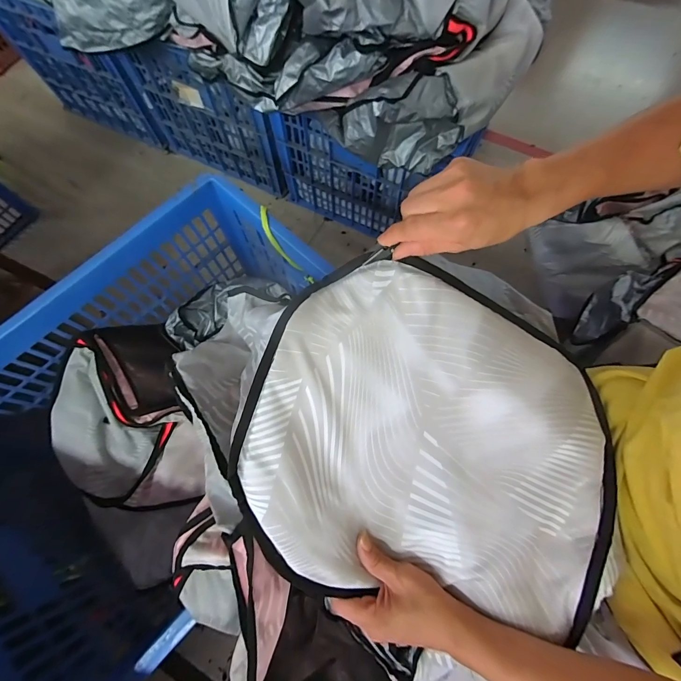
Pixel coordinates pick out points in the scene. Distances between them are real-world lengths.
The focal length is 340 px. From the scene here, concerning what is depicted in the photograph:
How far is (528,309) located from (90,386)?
0.867m

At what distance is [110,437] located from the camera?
755 millimetres

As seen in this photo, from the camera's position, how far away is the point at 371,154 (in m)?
0.833

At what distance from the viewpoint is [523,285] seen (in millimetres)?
1134

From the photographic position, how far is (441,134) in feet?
2.766

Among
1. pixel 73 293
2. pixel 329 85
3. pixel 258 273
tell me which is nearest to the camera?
pixel 73 293

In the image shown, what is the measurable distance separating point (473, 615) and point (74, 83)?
201.1 cm

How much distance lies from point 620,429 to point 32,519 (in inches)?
42.86

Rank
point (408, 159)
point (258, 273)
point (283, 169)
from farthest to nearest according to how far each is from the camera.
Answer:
point (283, 169), point (258, 273), point (408, 159)

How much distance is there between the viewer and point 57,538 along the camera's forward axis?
748mm

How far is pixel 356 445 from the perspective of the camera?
0.391 m

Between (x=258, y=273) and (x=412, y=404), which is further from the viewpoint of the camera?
(x=258, y=273)

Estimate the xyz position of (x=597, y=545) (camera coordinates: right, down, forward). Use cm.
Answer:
(26.8, 21.4, 35.9)

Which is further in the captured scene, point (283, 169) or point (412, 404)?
point (283, 169)

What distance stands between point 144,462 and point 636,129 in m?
0.957

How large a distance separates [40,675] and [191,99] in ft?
4.797

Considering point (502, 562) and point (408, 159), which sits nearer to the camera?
point (502, 562)

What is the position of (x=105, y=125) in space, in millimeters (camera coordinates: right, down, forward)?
(-1025, -938, 1498)

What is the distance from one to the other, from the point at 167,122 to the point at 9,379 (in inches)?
43.83

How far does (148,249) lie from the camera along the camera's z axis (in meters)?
0.740

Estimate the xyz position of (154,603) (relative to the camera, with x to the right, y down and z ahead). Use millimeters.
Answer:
(-430, 606, 793)

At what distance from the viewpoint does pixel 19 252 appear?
49.48 inches

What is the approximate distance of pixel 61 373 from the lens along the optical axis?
0.777 metres
